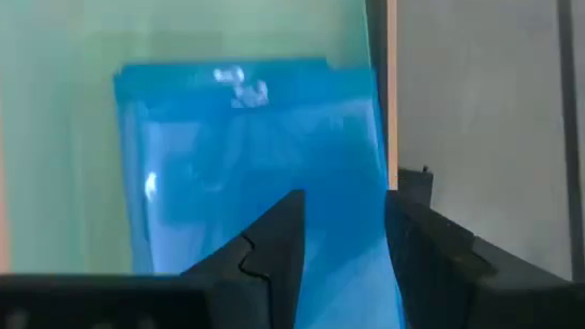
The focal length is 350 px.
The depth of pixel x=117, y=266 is 23cm.
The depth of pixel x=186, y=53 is 24cm.
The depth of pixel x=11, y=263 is 22cm.
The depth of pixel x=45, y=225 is 22cm.
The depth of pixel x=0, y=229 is 22cm.
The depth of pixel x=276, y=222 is 8cm.
